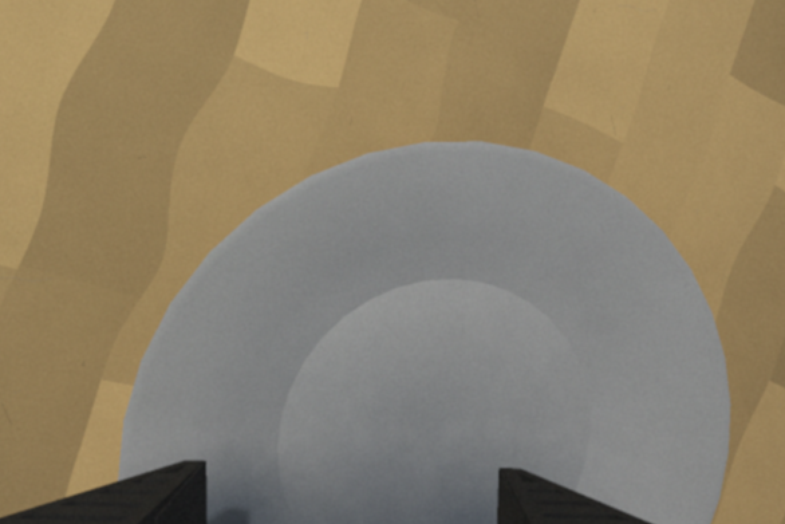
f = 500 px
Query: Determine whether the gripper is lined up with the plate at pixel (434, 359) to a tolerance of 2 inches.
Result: yes
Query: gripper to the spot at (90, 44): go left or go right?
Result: left
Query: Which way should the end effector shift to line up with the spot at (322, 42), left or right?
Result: left
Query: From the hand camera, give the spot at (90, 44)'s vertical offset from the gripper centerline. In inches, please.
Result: 4.7 up
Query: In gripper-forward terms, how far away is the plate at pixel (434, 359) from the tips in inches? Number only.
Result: 2.4
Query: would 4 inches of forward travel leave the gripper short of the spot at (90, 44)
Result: no
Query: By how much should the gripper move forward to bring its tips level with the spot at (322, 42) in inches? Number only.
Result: 2.1
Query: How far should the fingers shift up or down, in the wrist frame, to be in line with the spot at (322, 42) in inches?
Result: 5.0 up
